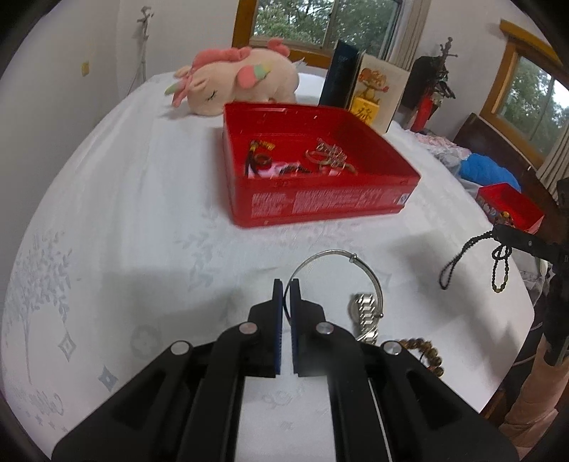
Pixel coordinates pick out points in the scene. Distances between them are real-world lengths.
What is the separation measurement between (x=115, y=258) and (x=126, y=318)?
0.238ft

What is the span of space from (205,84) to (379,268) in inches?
16.93

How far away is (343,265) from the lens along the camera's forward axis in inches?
8.86

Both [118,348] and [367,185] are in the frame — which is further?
[367,185]

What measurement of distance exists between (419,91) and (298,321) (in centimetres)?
267.1

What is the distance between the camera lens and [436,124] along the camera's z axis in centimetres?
203.2

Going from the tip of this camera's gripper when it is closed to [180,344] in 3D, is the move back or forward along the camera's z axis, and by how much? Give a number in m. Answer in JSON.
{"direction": "back", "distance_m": 0.064}

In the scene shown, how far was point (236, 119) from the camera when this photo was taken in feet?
1.123

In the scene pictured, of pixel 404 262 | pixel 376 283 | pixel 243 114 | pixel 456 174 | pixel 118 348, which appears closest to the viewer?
pixel 118 348

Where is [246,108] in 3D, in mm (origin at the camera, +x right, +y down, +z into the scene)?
(-68, -218, 331)

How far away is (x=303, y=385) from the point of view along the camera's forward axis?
14.5 centimetres

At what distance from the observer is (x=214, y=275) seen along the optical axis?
7.68 inches

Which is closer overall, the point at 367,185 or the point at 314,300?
the point at 314,300

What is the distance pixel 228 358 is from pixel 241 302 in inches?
4.83

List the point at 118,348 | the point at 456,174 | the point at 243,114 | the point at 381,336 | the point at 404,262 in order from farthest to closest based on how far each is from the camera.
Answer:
1. the point at 456,174
2. the point at 243,114
3. the point at 404,262
4. the point at 381,336
5. the point at 118,348

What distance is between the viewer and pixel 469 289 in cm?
22.5

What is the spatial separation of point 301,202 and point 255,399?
190mm

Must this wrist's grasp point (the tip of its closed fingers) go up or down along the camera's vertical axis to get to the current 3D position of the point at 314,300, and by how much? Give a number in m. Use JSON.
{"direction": "down", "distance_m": 0.026}

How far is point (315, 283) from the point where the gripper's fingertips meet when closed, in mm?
83

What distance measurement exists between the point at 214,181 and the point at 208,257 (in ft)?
0.389

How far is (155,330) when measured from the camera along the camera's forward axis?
151 millimetres

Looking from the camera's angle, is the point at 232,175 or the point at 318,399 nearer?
the point at 318,399

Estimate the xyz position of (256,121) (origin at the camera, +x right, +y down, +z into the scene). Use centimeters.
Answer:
(-5.1, -20.5, 35.7)

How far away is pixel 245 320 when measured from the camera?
174 millimetres

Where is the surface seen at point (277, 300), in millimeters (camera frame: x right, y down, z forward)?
(-4, 32, 102)

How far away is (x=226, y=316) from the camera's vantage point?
0.173 meters

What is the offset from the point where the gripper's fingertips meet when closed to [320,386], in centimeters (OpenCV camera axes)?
(2.9, 9.0, 1.4)
